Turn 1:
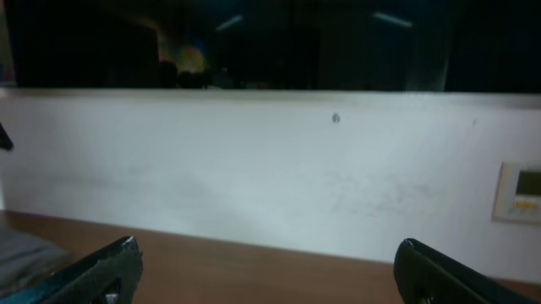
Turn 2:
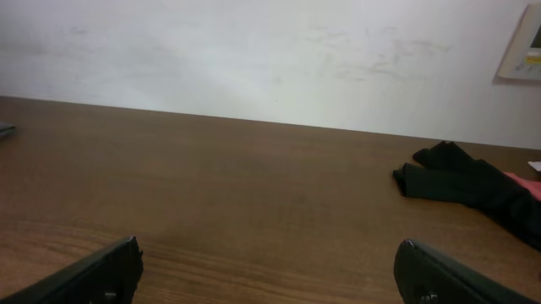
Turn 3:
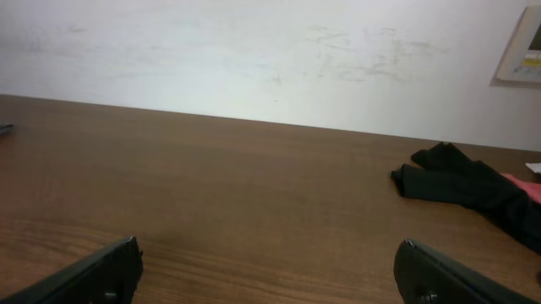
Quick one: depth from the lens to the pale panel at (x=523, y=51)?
49.7 cm.
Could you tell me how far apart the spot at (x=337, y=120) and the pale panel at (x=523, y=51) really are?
35.2 cm.
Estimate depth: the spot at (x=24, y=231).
31.5 cm.
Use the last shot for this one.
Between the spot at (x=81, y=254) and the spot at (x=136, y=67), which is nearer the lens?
The spot at (x=81, y=254).
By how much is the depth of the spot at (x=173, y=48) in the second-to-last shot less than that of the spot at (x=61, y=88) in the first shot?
19.1 cm.
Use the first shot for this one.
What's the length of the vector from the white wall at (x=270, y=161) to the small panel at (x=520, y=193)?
53.3 cm.
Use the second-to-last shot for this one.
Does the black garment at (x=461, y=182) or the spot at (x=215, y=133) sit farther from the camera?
The spot at (x=215, y=133).
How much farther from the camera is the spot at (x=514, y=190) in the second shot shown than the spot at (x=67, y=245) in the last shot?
7.3 cm.
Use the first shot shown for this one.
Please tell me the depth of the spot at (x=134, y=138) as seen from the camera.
74.0 cm.
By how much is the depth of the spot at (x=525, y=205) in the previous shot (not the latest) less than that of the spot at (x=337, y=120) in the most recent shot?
26.4 cm.
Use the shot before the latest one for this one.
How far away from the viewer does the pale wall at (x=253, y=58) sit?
58.1 cm.
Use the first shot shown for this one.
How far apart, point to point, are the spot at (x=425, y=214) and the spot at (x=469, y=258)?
13.9 cm.
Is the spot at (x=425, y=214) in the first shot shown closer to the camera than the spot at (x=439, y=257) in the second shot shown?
Nope.
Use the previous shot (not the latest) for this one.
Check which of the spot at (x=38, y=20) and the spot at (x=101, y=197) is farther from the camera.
The spot at (x=38, y=20).
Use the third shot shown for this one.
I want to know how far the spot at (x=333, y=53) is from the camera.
55.3 cm.
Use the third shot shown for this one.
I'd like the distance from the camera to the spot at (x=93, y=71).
64.7 cm.
